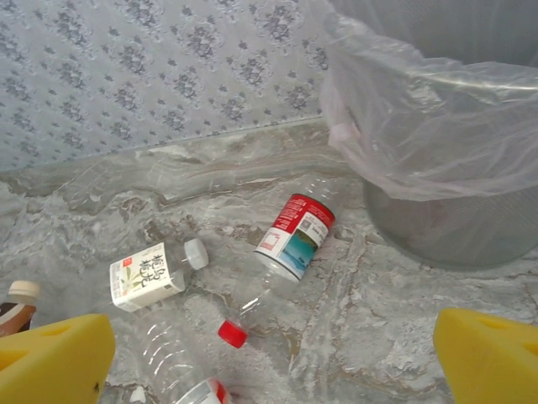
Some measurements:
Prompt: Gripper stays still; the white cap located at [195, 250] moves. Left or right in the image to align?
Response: right

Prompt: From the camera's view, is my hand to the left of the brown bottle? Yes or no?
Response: no

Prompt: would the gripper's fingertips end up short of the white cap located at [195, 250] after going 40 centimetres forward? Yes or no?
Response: no

